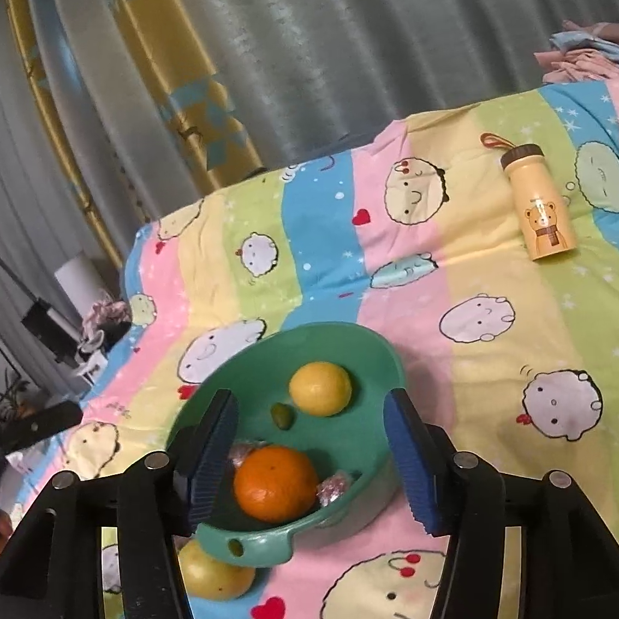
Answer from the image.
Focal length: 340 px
Facing the lens head-on, would the yellow-green pear be off to your right or left? Answer in JSON.
=> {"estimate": "right"}
From the camera's view, which way should the lemon not be slid if it is meant to get closer to the cream bear-print bottle at <539, 209> sideways: left or right? Answer in JSON.
=> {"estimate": "left"}
Rotating the image by a half turn, which half holds the yellow-green pear, left or right? Answer in JSON.
=> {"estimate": "right"}
Taking x to grow rightward, would the offset dx = x_object - x_centre for the cream bear-print bottle at <539, 209> be negative or positive? Answer in JSON.
=> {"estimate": "positive"}
Consider two claims. First: the small green fruit at <281, 416> is farther from the lens than the yellow-green pear. Second: the yellow-green pear is farther from the lens than the small green fruit at <281, 416>. Which one is correct, the second claim or the first claim? Answer in JSON.
=> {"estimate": "the first claim"}
If the only one of the yellow-green pear and the lemon left unmoved is the one nearest the lens, is the lemon left unmoved? Answer in JSON.
=> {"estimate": "no"}
